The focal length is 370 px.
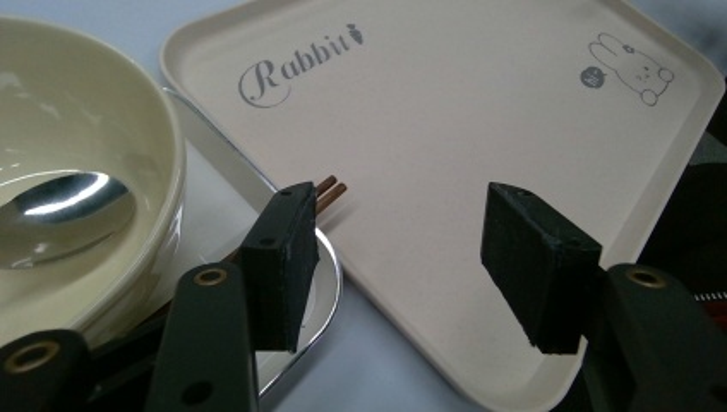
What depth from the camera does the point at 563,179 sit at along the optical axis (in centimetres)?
23.4

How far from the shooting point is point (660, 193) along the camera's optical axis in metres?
0.235

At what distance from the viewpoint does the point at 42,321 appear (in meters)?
0.129

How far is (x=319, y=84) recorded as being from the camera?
0.223m

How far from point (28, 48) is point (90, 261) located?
0.249ft

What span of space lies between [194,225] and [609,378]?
158 millimetres

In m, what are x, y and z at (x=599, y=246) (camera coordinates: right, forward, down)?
(0.047, 0.074, 0.008)

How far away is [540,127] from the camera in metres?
0.252

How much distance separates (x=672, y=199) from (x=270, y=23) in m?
0.300

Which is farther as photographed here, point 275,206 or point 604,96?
point 604,96

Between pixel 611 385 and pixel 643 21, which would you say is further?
pixel 643 21

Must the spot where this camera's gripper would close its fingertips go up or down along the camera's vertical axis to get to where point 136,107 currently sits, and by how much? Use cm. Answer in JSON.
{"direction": "up", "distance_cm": 3.6}

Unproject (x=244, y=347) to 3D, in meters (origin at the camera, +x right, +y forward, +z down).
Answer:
(-0.018, 0.055, 0.021)

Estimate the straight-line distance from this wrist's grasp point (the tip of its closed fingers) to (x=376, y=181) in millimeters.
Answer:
89

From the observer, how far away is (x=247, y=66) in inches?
8.55

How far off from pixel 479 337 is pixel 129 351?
0.146 m

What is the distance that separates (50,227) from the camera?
126mm

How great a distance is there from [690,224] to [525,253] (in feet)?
0.818

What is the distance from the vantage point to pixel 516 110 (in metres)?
0.255

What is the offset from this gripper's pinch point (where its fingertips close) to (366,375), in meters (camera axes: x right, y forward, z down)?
(-0.009, 0.043, 0.068)

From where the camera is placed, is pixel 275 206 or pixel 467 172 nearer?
pixel 275 206

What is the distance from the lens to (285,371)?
13.5cm

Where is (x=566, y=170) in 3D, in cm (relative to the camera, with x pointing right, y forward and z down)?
(13.1, 23.8, -2.3)

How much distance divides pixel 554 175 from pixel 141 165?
0.226 metres

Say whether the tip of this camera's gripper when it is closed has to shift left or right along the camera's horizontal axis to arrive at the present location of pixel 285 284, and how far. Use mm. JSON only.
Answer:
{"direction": "left", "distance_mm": 26}

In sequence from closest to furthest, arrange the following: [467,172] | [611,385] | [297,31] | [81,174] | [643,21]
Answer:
[611,385] < [81,174] < [467,172] < [297,31] < [643,21]

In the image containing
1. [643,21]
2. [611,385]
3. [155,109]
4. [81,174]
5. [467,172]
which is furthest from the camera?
[643,21]
